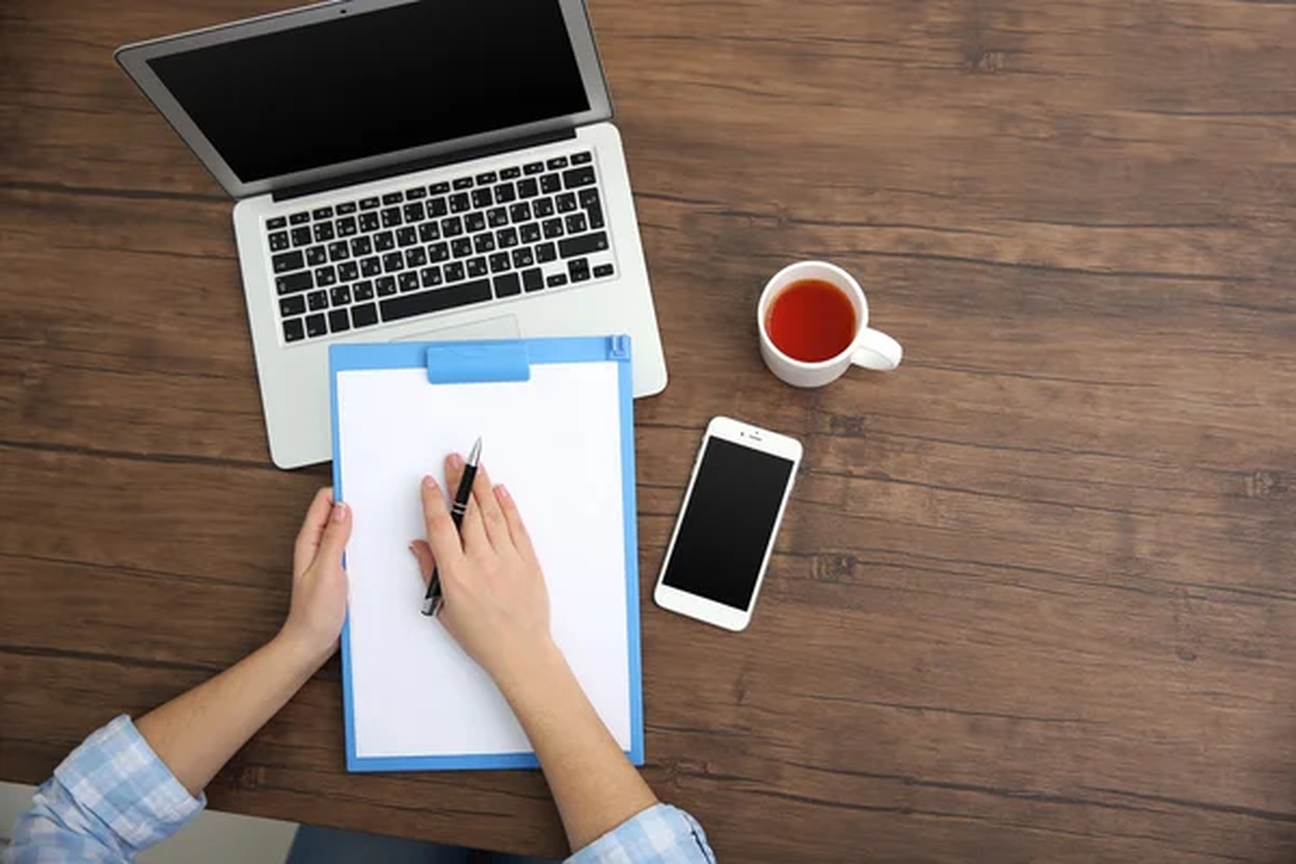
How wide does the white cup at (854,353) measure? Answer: 8.9 centimetres, roughly.
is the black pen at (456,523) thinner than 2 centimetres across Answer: Yes
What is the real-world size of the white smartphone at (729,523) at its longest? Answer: Somewhere around 15.1 centimetres.
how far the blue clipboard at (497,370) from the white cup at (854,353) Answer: ~26.5 centimetres
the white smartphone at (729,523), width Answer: I'd put it at 7.2 centimetres.
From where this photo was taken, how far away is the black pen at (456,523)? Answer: About 113.5 centimetres from the camera.
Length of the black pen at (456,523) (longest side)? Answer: I'd put the black pen at (456,523) at 13.7 centimetres.
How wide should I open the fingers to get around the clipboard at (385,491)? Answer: It's about 21.2 centimetres across.
